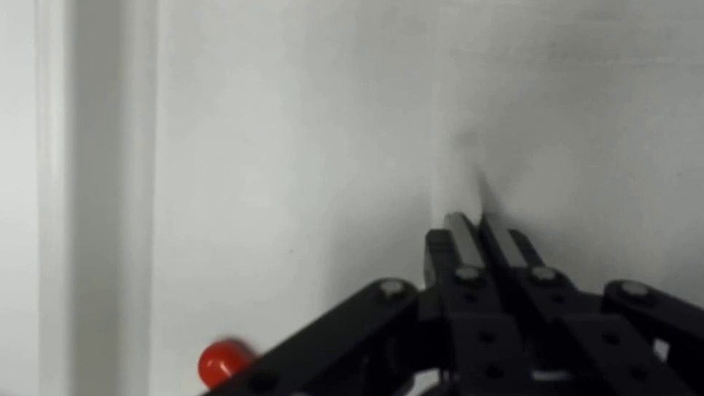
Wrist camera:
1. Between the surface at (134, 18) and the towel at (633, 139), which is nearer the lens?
The towel at (633, 139) is closest.
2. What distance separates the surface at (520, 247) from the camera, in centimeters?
Roughly 15.3 cm.
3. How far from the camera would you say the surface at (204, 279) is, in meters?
Estimated at 0.203 m.
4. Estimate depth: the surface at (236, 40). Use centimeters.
18.6 cm or so.
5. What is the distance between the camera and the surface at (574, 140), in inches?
It's roughly 6.6 in from the lens.
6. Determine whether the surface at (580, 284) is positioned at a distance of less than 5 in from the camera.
no
